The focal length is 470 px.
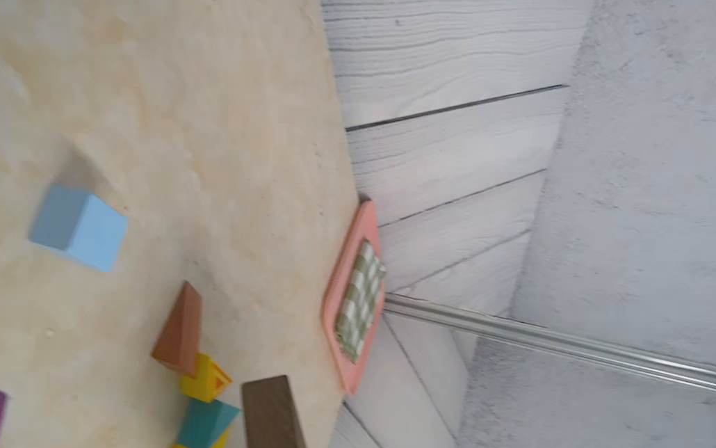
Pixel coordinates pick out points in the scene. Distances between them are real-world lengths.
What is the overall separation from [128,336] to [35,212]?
4.38 inches

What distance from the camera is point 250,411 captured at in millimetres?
227

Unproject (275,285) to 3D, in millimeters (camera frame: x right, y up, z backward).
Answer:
(-95, -67, -516)

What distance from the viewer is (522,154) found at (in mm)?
683

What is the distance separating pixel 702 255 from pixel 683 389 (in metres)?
0.276

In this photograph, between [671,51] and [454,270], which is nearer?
[671,51]

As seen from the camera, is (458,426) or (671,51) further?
(458,426)

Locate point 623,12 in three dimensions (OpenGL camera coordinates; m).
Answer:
(0.276, 0.211, -0.590)

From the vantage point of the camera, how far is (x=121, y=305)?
27.8 centimetres

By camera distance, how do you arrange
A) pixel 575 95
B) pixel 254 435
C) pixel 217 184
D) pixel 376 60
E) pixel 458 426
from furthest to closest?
1. pixel 458 426
2. pixel 575 95
3. pixel 376 60
4. pixel 217 184
5. pixel 254 435

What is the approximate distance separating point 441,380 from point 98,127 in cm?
81.8

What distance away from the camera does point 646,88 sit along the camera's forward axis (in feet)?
2.078

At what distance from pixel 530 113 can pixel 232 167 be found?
402mm

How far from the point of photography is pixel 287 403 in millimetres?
231

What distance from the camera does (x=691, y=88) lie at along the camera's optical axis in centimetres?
62.0

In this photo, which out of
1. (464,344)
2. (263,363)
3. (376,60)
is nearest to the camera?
(263,363)

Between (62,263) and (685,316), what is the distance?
3.009 ft

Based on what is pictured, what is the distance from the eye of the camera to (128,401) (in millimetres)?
296

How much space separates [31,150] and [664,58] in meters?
0.642

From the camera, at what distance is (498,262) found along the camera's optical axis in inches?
33.98

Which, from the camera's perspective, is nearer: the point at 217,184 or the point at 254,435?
the point at 254,435

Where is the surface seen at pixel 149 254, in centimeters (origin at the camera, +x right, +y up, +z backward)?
(-14.4, -2.0, -29.9)

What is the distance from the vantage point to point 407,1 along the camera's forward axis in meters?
0.521
